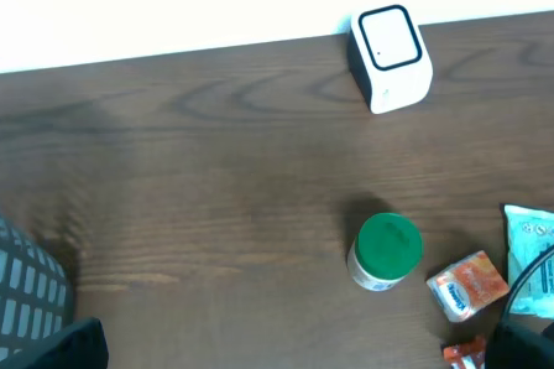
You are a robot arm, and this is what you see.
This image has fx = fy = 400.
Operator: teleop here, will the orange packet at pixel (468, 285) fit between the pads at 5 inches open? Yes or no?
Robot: yes
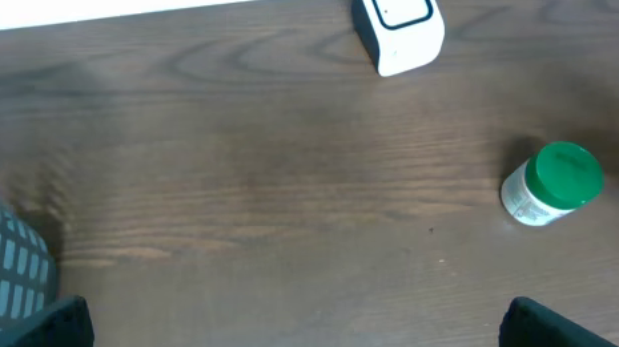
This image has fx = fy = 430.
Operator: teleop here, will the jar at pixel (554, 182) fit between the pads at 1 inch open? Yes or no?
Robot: no
